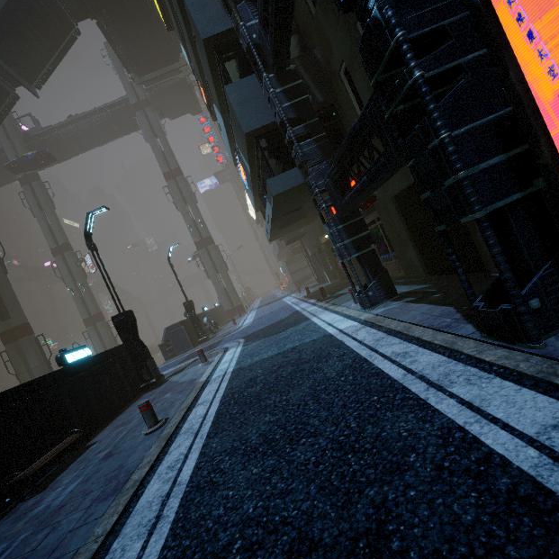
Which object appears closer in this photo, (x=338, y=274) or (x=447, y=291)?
(x=447, y=291)

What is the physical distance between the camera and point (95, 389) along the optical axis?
8624mm

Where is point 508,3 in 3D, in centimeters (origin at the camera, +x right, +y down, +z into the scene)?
(190, -229, 241)

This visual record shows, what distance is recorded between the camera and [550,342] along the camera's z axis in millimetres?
2835

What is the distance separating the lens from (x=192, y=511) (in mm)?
2809

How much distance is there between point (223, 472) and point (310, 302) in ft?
40.6

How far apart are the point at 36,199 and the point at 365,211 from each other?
39512 mm

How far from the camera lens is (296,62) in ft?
28.2

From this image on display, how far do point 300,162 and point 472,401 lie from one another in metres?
6.58

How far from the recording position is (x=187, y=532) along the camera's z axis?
2557mm

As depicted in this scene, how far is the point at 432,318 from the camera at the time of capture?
4909 millimetres

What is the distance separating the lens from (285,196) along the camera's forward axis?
9.15 meters

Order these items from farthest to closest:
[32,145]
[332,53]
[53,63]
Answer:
[32,145]
[53,63]
[332,53]

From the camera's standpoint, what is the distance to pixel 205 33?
8.50m

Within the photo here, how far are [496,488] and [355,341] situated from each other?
3.92 metres

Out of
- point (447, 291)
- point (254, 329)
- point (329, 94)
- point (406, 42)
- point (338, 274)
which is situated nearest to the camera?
point (406, 42)

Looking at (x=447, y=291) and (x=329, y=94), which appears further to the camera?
(x=329, y=94)

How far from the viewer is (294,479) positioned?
262 centimetres

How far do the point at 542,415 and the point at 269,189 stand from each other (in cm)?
779

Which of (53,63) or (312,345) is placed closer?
(312,345)

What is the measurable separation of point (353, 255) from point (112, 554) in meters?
6.72

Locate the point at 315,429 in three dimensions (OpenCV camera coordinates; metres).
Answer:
(0.41, 1.71, 3.26)

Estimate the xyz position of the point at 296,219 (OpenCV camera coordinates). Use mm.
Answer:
(869, -3035, 14541)
